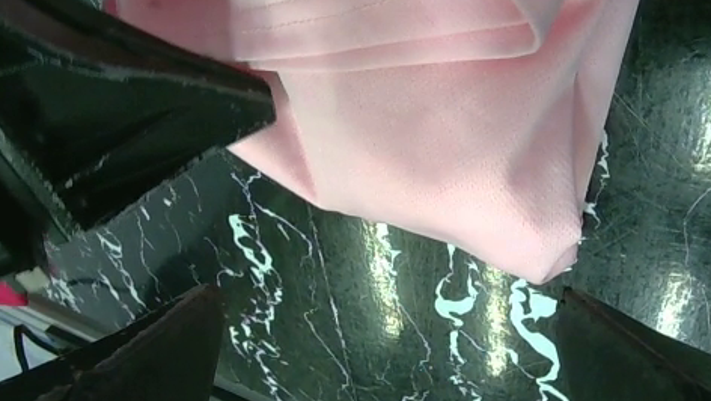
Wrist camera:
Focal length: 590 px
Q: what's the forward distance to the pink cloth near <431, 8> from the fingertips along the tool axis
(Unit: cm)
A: Approximately 5.9 cm
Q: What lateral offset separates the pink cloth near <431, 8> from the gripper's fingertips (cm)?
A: Right: 1.2 cm
